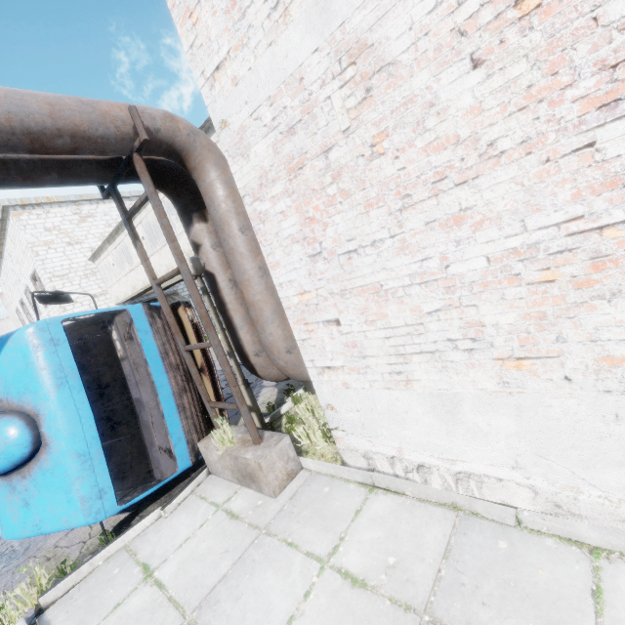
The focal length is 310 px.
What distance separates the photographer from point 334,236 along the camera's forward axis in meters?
3.12

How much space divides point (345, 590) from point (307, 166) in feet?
12.7

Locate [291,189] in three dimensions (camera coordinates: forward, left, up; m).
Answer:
(3.25, 0.22, 1.27)

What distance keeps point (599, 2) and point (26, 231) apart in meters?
23.2

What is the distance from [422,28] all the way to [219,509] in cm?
559

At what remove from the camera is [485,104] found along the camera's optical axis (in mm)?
2051

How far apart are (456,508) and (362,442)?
3.88ft

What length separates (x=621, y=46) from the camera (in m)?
1.63

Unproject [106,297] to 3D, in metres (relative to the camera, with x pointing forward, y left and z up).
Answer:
(19.34, 12.72, 0.94)

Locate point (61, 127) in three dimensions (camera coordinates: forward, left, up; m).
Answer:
(3.22, 2.59, 1.90)

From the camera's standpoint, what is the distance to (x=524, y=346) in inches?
94.7

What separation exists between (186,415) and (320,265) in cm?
382

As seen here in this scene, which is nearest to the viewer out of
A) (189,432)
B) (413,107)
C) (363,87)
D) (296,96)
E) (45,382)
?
(413,107)

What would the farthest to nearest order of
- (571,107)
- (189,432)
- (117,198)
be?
1. (189,432)
2. (117,198)
3. (571,107)

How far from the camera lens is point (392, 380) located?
10.8 feet

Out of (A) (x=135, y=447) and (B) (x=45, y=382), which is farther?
(A) (x=135, y=447)

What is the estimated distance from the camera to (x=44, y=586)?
3959 mm

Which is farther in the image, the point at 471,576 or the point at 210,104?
the point at 210,104

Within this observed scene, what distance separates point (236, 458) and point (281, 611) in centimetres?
197

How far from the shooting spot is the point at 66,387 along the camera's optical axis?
4191 millimetres

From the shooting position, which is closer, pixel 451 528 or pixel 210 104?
pixel 451 528

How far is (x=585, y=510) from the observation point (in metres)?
2.55

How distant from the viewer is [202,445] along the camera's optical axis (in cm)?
513
